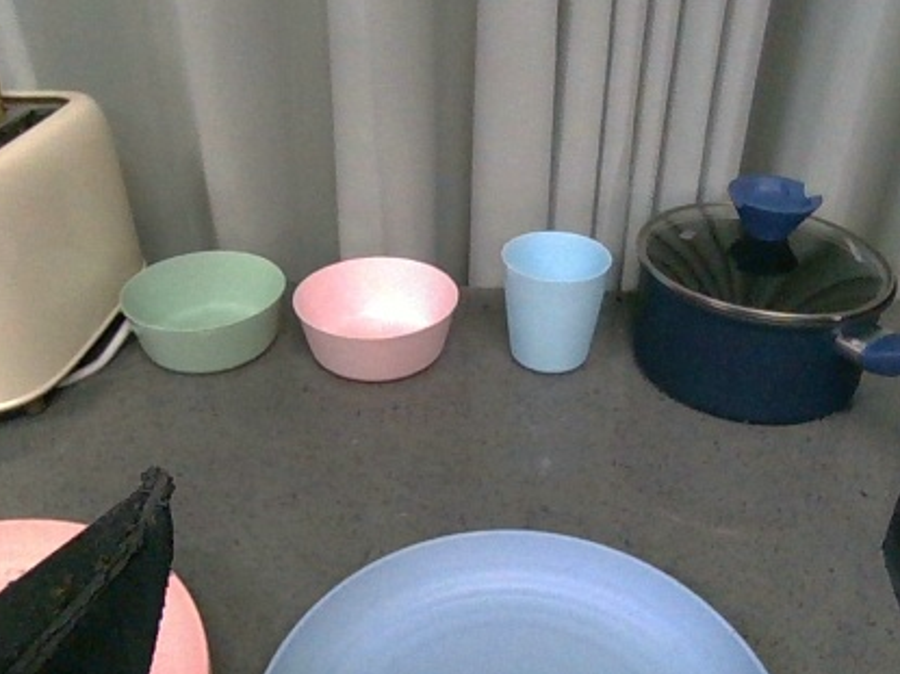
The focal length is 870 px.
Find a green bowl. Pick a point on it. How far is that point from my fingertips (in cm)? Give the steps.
Where the fingertips would meet: pixel (519, 512), depth ≈ 10.0 cm
Green bowl: pixel (207, 330), depth ≈ 58.3 cm
Forward = object depth - fingertip depth = 58.3 - 10.0 = 48.3 cm
Right of the fingertips ≈ -17.3 cm
Down from the fingertips ≈ -1.4 cm
Distance = sqrt(forward^2 + right^2 + down^2) = sqrt(48.3^2 + (-17.3)^2 + (-1.4)^2) = 51.3 cm
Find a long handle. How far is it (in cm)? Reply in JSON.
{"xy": [881, 352], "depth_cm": 50.9}
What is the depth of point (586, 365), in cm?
62.0
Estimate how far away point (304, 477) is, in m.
0.516
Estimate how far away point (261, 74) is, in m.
0.650
